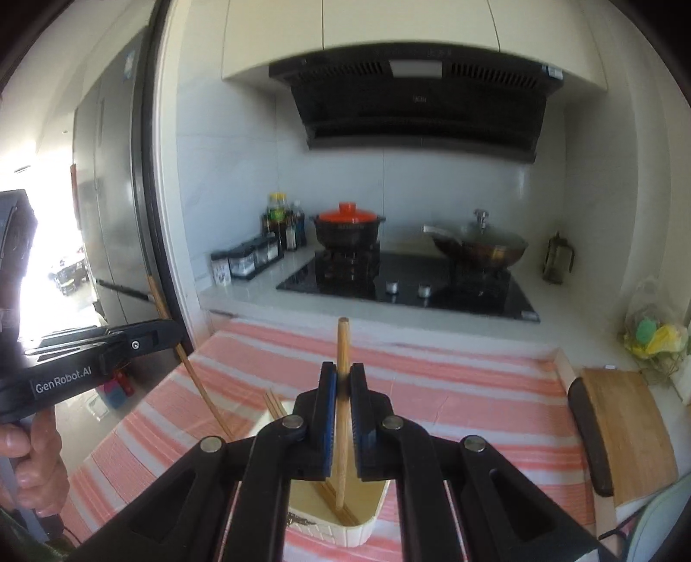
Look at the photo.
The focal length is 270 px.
distance from camera to point x=494, y=113? Round it. Answer in a sentence.
It's roughly 0.60 meters from the lens.

Compute the depth of point x=326, y=221 in camera coordinates. Round it. Tell me briefly.
0.79 meters.

Estimate the camera's range to point x=212, y=366. Round it. Tell me briefly.
Depth: 0.54 meters.

What distance separates point x=261, y=112 from the camera? Round it. Tell me briefly.
Estimated at 0.87 meters.

How much distance separates the camera from point x=445, y=215? Round it. Tell me briefly.
Roughly 0.97 meters from the viewpoint.

Could you estimate how far point x=318, y=274 is from the camera? Round it. Tell me briefly.
0.85 meters or so.

Depth estimate for point x=344, y=423, please. Round it. Answer in a sentence.
That's 0.12 meters.

